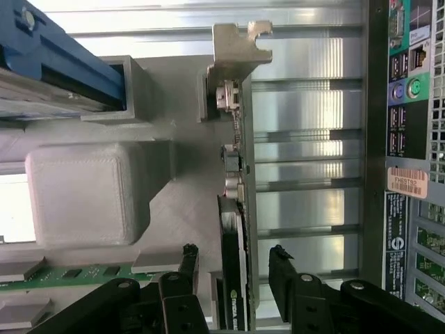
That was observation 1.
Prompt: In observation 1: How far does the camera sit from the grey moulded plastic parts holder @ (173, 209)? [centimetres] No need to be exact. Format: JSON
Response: {"answer_cm": 22}

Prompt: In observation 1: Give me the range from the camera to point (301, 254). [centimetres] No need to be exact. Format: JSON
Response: {"answer_cm": 23}

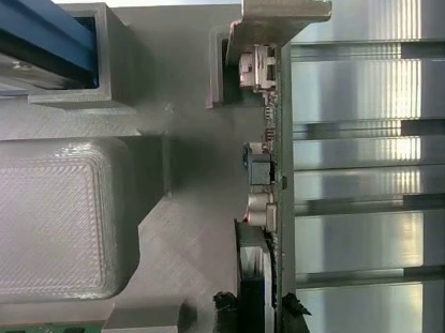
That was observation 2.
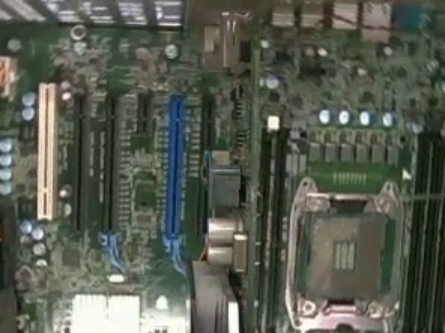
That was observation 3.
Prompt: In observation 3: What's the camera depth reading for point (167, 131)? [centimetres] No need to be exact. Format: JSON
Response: {"answer_cm": 38}

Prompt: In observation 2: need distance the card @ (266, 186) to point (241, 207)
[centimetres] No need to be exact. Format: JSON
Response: {"answer_cm": 7}

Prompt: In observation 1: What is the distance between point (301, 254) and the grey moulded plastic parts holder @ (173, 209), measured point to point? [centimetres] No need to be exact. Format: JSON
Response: {"answer_cm": 11}

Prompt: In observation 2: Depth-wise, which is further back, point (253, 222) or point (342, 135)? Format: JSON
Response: {"answer": "point (342, 135)"}

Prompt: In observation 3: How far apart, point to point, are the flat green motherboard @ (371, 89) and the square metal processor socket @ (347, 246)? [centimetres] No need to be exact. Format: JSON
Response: {"answer_cm": 11}

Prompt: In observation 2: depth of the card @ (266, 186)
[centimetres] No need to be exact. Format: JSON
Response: {"answer_cm": 15}

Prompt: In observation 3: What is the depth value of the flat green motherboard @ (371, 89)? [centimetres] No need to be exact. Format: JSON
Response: {"answer_cm": 40}

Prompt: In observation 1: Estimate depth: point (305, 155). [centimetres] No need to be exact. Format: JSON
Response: {"answer_cm": 22}

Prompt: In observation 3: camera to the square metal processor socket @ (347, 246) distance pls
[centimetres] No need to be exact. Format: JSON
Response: {"answer_cm": 40}

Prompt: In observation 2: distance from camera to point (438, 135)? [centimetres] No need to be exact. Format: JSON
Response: {"answer_cm": 22}

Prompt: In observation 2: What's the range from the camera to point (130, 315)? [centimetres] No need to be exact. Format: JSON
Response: {"answer_cm": 21}

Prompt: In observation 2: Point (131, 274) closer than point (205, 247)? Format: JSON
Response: {"answer": true}

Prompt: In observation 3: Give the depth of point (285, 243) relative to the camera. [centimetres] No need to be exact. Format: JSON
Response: {"answer_cm": 40}

